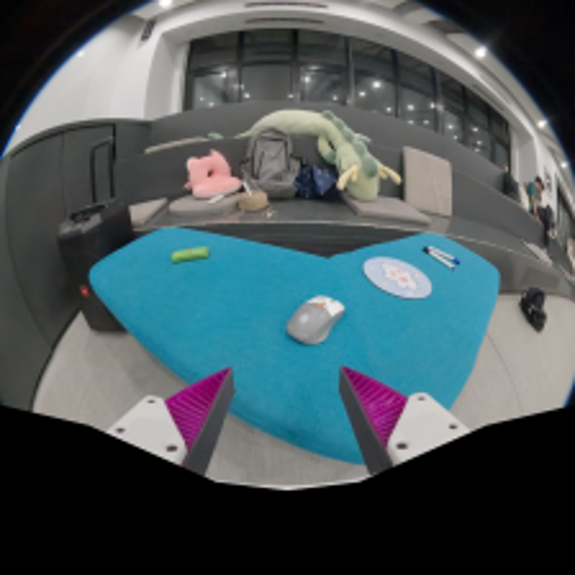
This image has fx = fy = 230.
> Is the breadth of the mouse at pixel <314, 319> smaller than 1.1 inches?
No.
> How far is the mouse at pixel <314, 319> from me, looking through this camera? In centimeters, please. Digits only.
37.2
